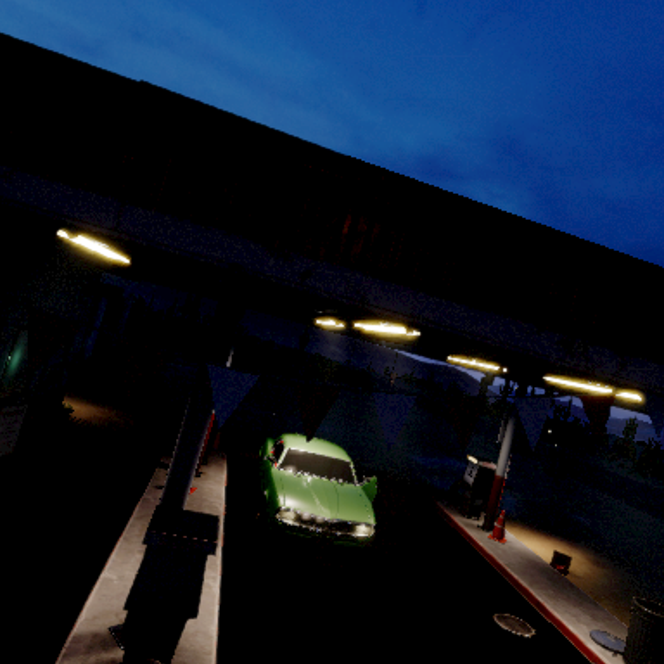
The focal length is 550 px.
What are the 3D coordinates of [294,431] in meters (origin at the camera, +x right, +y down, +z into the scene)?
(-1.40, 3.88, 22.12)

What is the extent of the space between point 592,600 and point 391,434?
9625mm

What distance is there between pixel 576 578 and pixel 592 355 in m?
11.0

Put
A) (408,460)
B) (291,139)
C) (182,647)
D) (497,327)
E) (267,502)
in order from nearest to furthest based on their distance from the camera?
(291,139) < (497,327) < (182,647) < (267,502) < (408,460)

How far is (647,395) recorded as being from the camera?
3.84m

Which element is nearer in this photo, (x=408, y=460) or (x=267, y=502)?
(x=267, y=502)

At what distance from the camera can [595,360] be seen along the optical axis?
346 cm

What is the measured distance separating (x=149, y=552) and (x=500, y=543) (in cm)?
1003

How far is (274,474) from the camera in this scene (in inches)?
433

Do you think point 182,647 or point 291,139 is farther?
point 182,647

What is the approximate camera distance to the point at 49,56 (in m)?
2.81

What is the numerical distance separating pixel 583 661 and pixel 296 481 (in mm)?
5598

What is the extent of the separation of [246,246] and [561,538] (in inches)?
600

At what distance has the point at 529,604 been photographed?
10250 mm

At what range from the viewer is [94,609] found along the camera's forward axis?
657 centimetres

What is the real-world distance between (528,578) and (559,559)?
218 cm

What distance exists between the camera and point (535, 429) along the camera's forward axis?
3.72 meters

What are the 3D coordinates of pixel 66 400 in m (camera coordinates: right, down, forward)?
(-7.87, 2.01, 17.41)

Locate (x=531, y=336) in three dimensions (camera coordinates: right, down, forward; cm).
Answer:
(126, 3, 338)

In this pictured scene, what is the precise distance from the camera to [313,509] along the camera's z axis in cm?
983

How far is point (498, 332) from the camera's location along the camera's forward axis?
3345 millimetres

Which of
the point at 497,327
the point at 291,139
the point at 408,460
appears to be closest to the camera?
the point at 291,139
